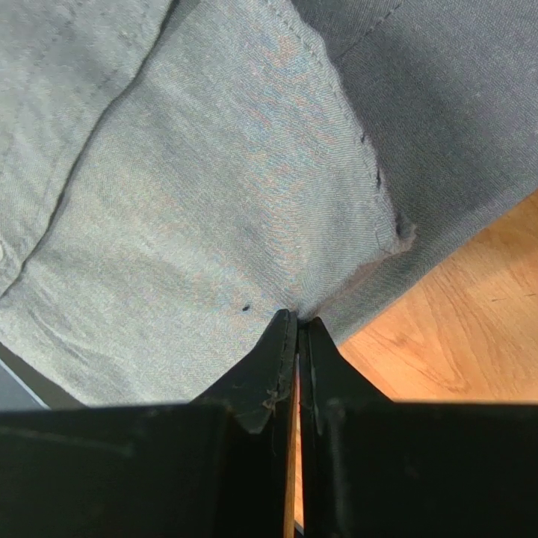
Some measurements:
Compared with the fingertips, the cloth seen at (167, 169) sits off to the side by 4.5 cm left.
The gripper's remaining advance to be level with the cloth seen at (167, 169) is 4.7 cm.
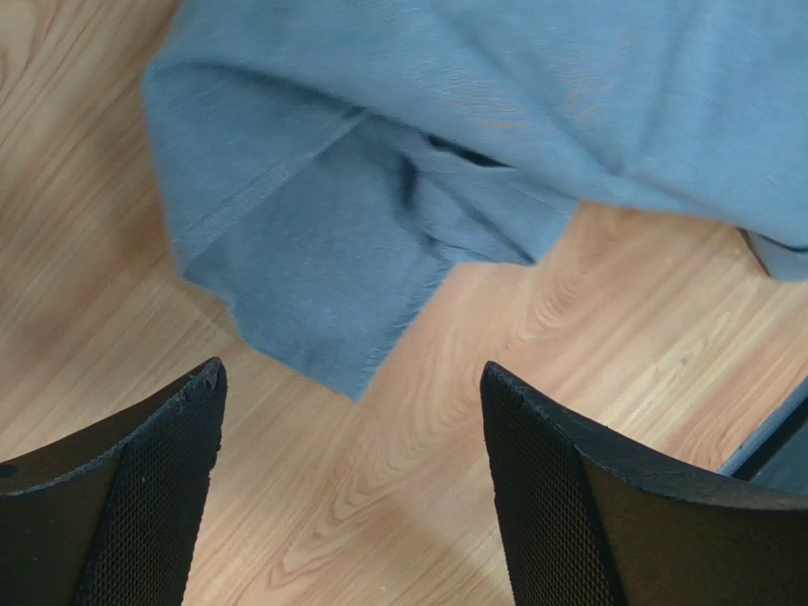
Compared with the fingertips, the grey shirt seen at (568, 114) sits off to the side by 7.5 cm right.
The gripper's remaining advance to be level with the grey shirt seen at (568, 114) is 9.4 cm.
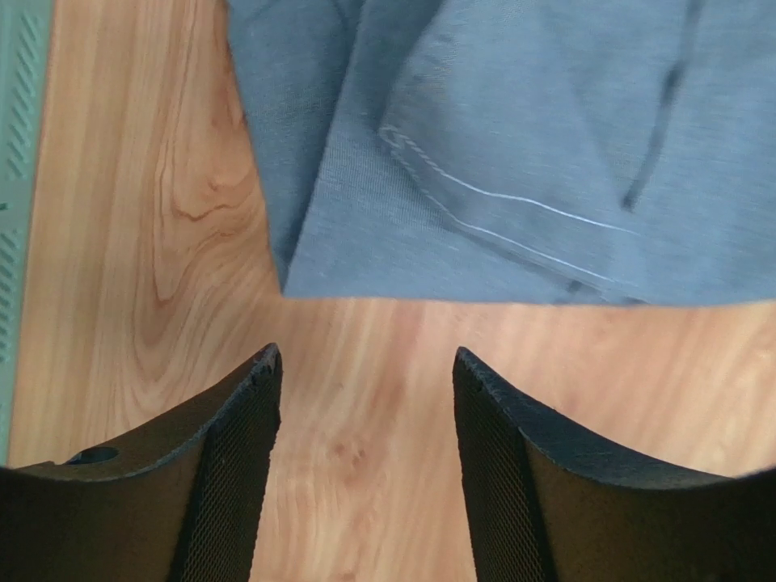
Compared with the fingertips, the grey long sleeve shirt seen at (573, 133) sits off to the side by 7.8 cm right.
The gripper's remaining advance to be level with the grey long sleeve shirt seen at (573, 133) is 9.5 cm.
